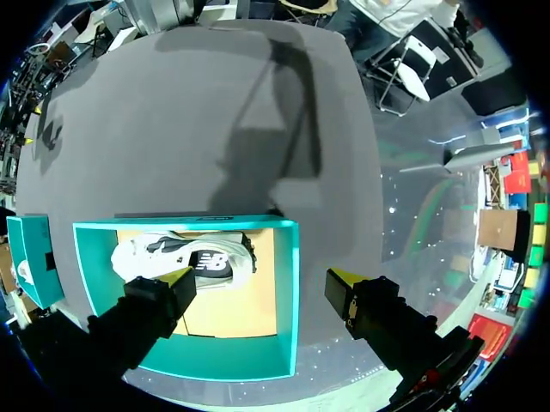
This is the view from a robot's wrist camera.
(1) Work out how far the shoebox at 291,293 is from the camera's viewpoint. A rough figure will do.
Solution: 9 in
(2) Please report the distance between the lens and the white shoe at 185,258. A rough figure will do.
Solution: 9 in
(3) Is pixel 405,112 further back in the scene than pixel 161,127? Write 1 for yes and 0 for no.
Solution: 1
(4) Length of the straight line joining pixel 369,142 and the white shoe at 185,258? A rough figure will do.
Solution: 19 in
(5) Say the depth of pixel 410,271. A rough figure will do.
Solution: 52 in
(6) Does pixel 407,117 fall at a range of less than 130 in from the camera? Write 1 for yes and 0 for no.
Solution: 1
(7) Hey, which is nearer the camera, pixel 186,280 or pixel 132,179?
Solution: Pixel 186,280
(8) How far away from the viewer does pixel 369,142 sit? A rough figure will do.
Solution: 16 in
